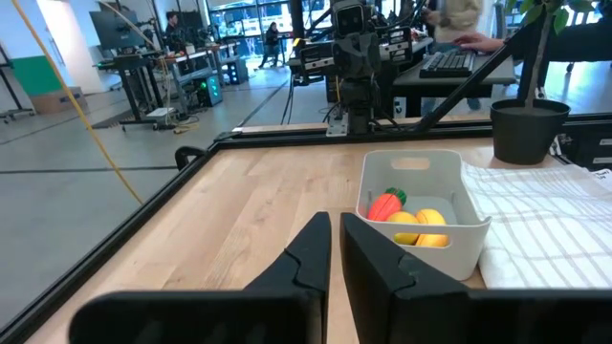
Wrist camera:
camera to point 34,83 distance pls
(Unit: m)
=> Looks like 4.882m.
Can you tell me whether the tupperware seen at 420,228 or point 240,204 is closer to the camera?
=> I'd say the tupperware seen at 420,228.
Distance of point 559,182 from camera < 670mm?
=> yes
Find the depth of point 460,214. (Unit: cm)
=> Point 460,214 sits about 41.1cm away.
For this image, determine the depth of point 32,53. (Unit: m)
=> That's 4.778m.
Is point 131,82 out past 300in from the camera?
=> no
